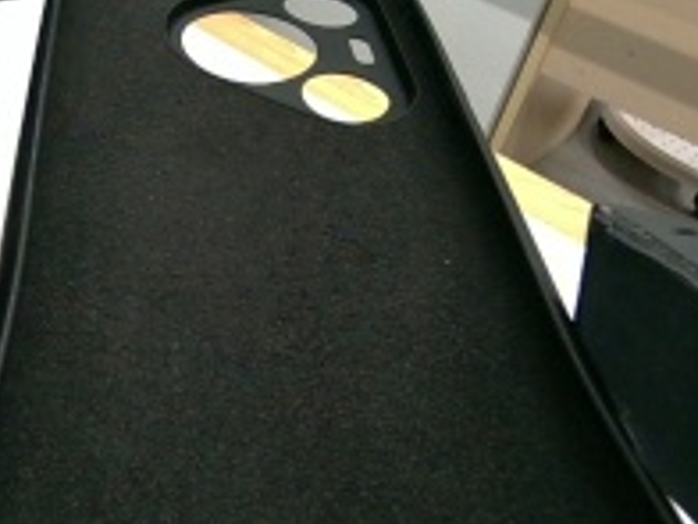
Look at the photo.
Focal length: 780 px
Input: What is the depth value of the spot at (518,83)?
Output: 155.1 cm
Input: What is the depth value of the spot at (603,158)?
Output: 204.9 cm
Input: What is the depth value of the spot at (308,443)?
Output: 9.7 cm
